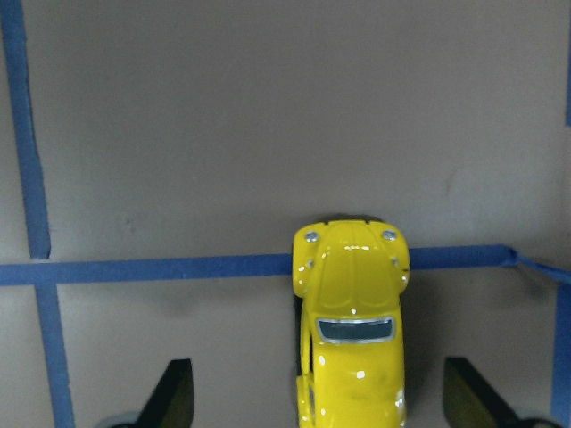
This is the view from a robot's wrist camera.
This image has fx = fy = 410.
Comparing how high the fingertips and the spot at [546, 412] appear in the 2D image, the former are higher.
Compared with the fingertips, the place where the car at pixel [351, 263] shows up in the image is higher.
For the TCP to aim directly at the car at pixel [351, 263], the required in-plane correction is 0.5 inches right and 1.5 inches up.
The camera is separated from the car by 6.4 inches.
